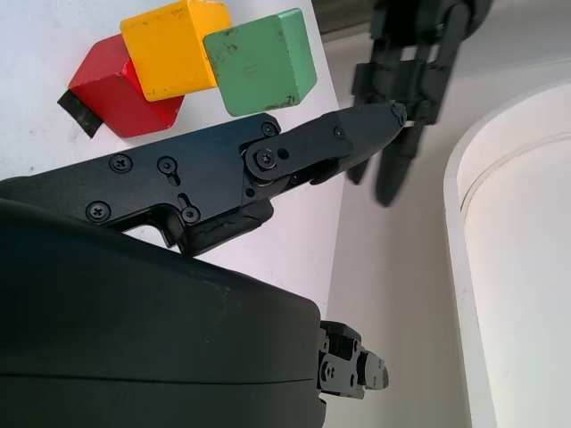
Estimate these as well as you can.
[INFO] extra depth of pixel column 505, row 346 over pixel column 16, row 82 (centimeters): 37.3
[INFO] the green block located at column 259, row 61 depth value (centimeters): 20.0
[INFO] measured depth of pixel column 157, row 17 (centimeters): 19.6
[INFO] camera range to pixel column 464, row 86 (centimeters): 99.2
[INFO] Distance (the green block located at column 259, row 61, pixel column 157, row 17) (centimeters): 6.2
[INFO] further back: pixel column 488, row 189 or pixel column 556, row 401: pixel column 488, row 189
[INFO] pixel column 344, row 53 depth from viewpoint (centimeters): 141.1
